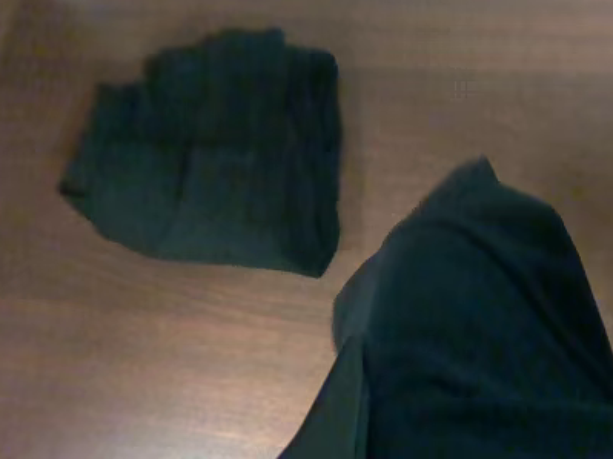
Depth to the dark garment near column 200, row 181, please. 0.421 m
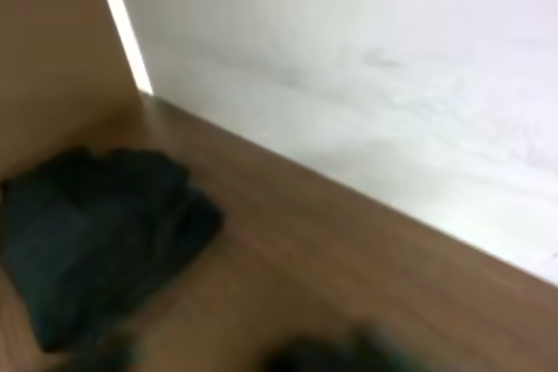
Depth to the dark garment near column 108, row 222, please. 0.383 m
